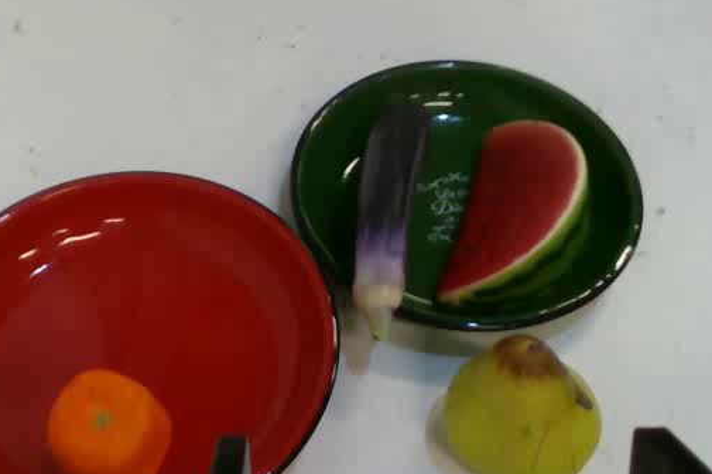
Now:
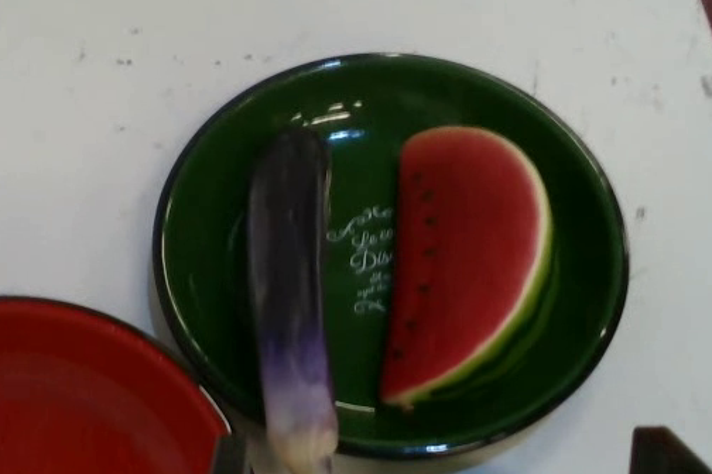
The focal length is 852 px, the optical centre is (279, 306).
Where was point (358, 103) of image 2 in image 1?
[460, 95]
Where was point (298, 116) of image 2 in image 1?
[414, 96]
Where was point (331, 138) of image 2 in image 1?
[435, 118]
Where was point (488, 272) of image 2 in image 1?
[533, 214]
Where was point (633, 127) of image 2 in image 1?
[670, 151]
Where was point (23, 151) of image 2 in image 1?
[205, 94]
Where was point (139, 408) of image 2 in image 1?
[262, 267]
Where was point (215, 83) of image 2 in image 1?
[354, 71]
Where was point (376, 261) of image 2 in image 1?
[451, 208]
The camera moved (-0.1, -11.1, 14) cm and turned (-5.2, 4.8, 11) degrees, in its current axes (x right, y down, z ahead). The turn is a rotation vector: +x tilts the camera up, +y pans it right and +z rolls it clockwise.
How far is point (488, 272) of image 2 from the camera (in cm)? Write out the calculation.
Same point in image 1: (533, 214)
Lens distortion: small
With the camera's turn undone = (533, 214) rotated by (5.2, -4.8, -11) degrees = (432, 98)
Disparity in y = 98 - 272 = -174 px
Pixels from centre = 98 - 306 = -208 px
Depth = (focal length * move down - pixels from centre * move ahead) / disparity = (852 * (-11.1) - (-208) * 14) / (-174) = (-9457.2 - (-2912)) / (-174) = -6545.2 / (-174) = 37.6 cm
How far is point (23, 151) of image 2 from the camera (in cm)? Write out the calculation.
Same point in image 1: (205, 94)
Lens distortion: small
With the camera's turn undone = (205, 94) rotated by (5.2, -4.8, -11) degrees = (81, 33)
Disparity in y = 33 - 151 = -118 px
Pixels from centre = 33 - 306 = -273 px
Depth = (focal length * move down - pixels from centre * move ahead) / disparity = (852 * (-11.1) - (-273) * 14) / (-118) = (-9457.2 - (-3822)) / (-118) = -5635.2 / (-118) = 47.8 cm
